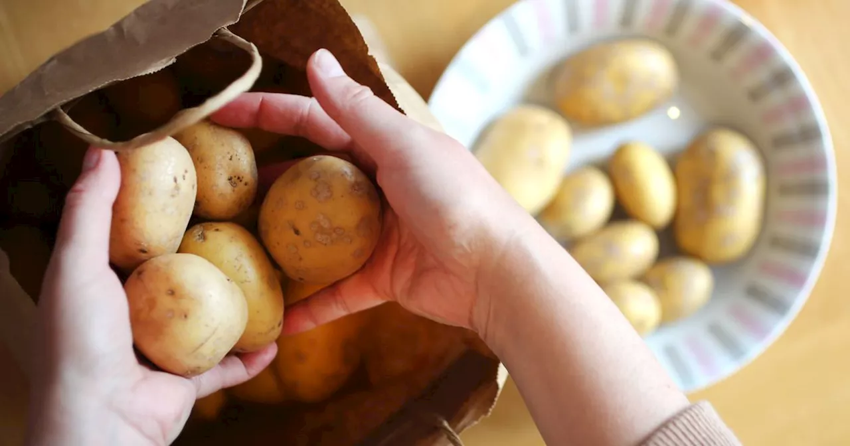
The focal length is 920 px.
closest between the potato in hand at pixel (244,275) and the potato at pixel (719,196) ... the potato in hand
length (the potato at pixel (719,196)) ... 8.0 centimeters
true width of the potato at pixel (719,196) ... 5.1 centimeters
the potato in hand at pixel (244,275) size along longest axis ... 5.6 centimeters
